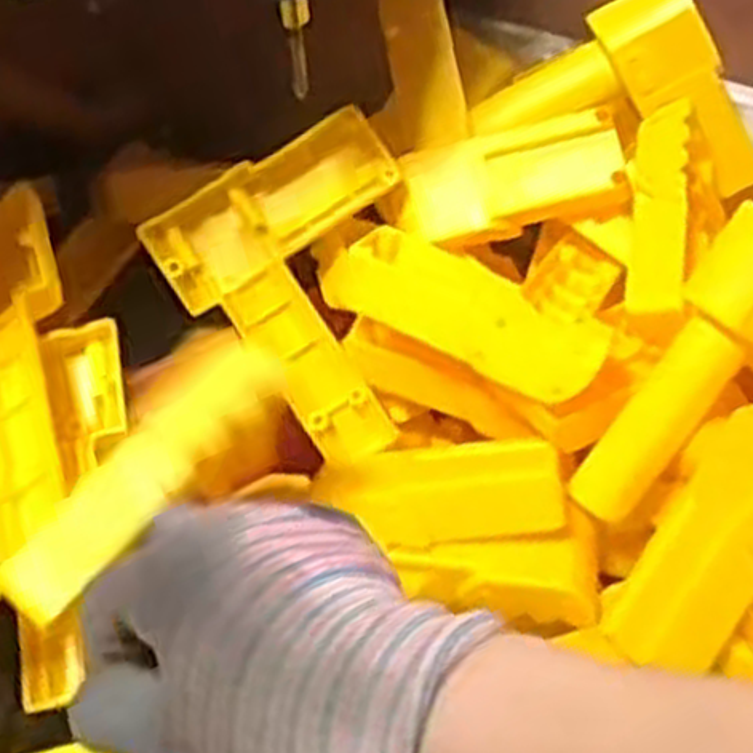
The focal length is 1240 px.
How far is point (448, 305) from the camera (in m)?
0.519
